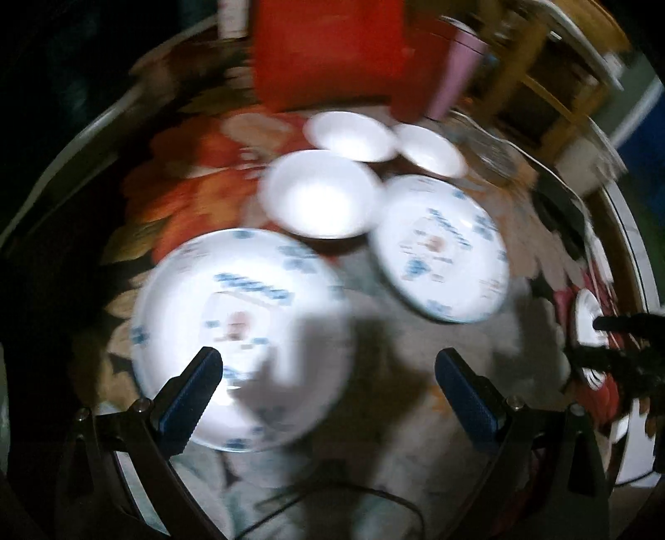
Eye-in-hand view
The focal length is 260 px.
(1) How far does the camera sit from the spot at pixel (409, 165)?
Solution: 292 millimeters
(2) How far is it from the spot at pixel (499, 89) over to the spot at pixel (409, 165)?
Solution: 395 millimeters
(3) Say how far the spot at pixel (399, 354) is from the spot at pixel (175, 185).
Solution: 328 millimeters
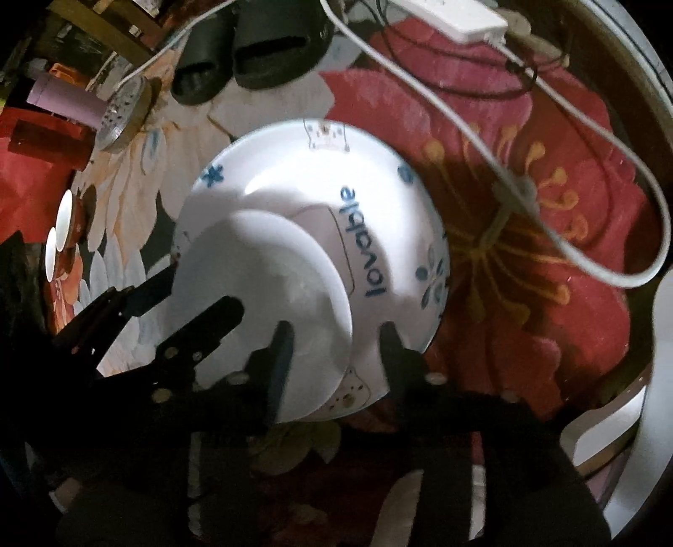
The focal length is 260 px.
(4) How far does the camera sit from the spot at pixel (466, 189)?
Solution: 173 millimeters
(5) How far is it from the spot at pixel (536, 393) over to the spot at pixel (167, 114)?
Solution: 520 millimeters
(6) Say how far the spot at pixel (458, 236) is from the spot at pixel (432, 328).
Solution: 91 millimeters
